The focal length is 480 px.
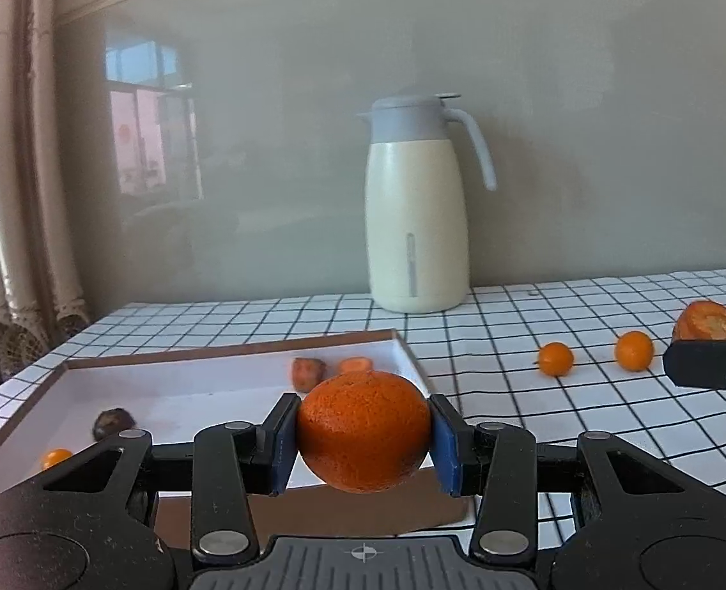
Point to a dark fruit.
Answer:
(113, 422)

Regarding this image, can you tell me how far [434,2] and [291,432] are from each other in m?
0.688

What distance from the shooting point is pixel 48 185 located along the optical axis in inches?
26.02

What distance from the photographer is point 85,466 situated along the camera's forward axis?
0.079 meters

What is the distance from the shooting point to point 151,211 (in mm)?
738

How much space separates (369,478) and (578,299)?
0.562m

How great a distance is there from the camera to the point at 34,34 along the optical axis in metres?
0.575

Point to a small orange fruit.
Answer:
(57, 456)

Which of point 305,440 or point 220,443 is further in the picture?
point 305,440

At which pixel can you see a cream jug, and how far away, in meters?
(417, 220), 0.575 meters

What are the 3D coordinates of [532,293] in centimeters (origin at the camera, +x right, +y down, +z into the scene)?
(23.8, -0.1, 64.5)

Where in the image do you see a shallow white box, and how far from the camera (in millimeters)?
(231, 351), 430 millimeters

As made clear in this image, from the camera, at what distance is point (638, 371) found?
15.66 inches

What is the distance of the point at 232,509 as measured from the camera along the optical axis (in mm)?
70

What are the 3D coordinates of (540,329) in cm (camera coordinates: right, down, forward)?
(20.5, 4.0, 52.7)

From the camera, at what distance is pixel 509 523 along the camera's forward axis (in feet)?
0.218

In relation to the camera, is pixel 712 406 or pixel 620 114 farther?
pixel 620 114

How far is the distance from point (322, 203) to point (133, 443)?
641 mm

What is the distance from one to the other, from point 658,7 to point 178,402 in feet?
2.880

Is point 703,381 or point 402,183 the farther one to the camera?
point 402,183

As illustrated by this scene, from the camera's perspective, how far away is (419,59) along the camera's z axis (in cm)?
63.7
